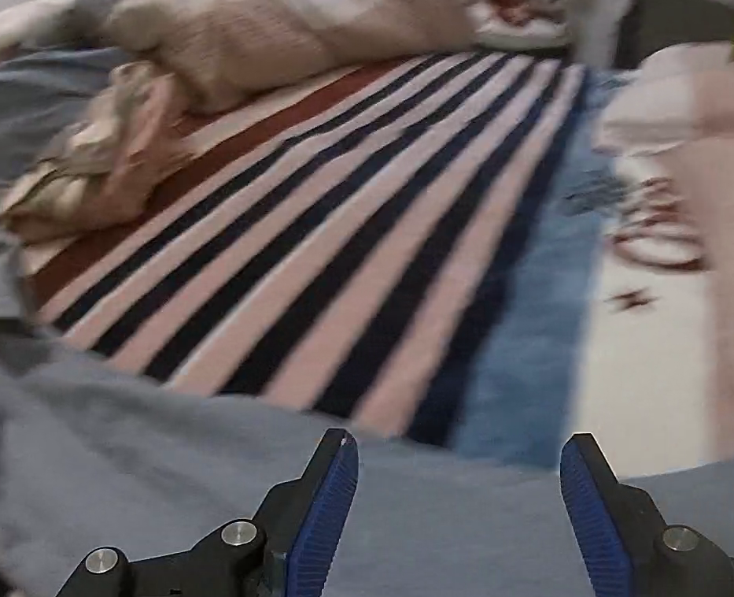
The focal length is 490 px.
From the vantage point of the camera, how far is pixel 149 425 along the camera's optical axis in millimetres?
276

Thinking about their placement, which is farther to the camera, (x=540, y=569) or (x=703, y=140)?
(x=703, y=140)

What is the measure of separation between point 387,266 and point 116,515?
0.959 ft

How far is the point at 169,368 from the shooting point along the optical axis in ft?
1.113

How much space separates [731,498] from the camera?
0.184m

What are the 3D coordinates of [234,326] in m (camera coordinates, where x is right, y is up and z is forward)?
(-0.105, -0.021, 0.371)

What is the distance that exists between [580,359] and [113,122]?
0.567 m

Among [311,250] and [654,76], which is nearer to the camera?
[311,250]

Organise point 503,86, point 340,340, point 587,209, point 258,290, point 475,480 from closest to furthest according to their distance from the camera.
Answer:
1. point 475,480
2. point 340,340
3. point 258,290
4. point 587,209
5. point 503,86

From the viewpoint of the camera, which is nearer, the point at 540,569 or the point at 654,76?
the point at 540,569

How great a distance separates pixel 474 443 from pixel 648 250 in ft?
0.934

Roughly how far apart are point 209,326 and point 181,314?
0.034 meters

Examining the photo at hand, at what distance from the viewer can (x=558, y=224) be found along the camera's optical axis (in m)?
0.461

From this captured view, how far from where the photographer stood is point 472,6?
1.609m

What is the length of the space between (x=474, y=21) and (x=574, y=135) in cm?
60.6

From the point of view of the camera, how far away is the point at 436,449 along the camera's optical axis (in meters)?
0.275

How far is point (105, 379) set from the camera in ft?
1.021

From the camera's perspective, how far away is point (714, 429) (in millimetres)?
242

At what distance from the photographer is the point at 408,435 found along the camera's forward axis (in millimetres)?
284

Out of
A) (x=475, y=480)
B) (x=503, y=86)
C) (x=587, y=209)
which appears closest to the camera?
(x=475, y=480)

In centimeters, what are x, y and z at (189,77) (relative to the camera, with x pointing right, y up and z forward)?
(-31.6, 37.3, 73.3)

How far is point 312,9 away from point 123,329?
2.478ft

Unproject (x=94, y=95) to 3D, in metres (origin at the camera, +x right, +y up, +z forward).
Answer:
(-0.425, 0.303, 0.605)
